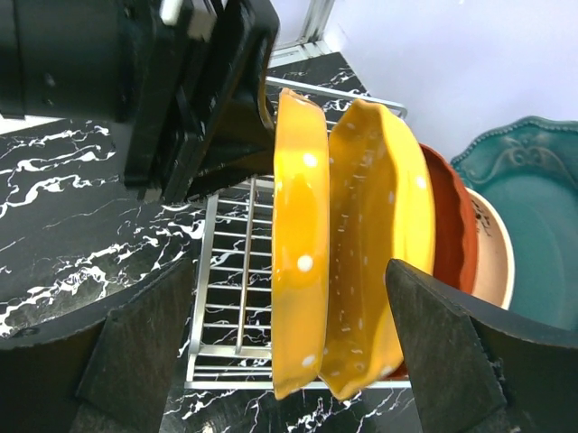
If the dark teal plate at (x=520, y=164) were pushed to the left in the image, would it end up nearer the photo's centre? yes
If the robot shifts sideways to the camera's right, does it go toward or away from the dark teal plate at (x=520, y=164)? toward
